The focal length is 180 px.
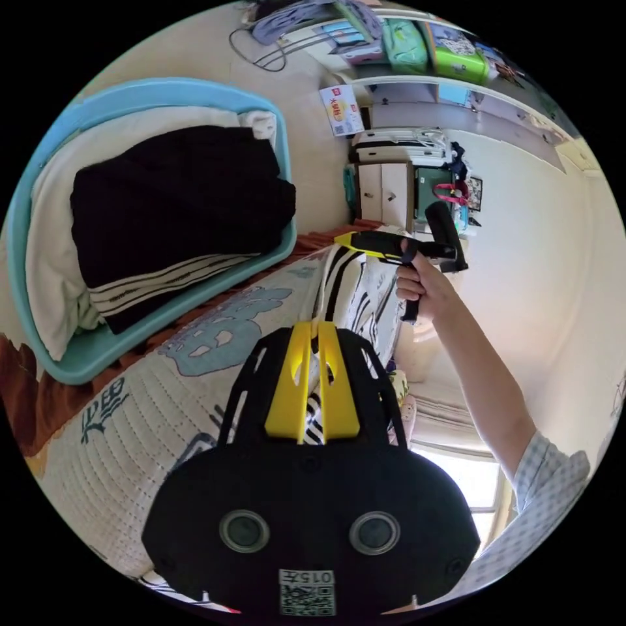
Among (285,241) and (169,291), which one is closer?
(169,291)

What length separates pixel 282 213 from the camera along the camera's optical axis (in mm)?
309

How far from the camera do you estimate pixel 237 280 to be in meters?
0.271

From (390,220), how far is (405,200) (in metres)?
0.180

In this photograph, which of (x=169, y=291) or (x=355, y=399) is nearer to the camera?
(x=355, y=399)

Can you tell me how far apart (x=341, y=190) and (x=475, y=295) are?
5.372ft

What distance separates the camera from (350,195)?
1.114 meters

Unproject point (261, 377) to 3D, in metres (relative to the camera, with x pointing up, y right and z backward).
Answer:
(-0.027, -0.024, -0.080)

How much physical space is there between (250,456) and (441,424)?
2415mm

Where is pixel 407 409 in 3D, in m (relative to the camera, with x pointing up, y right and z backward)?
(-0.889, 0.921, -1.547)

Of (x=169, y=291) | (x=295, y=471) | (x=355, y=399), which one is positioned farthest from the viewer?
(x=169, y=291)

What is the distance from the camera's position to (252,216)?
25.9 cm

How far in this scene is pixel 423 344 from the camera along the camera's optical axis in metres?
1.938

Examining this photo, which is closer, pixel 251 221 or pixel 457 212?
pixel 251 221

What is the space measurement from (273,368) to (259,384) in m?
0.011

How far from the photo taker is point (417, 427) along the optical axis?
166.2cm

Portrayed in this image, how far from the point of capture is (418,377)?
2.187 metres

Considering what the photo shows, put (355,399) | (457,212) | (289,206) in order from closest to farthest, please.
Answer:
(355,399)
(289,206)
(457,212)

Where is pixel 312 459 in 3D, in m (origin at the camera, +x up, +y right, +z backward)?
(-0.043, -0.001, -0.047)

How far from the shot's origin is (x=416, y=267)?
0.215 metres

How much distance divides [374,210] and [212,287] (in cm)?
127.5

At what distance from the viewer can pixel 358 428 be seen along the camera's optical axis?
6.1cm

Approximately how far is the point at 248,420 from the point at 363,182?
1449 mm
